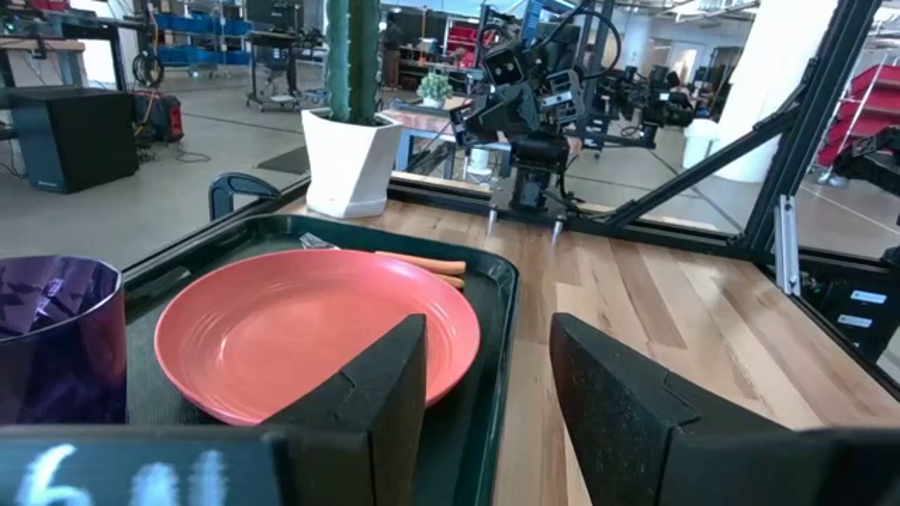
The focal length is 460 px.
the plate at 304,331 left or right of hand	Left.
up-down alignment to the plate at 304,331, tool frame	Down 0.14 metres.
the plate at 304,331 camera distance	0.40 metres.
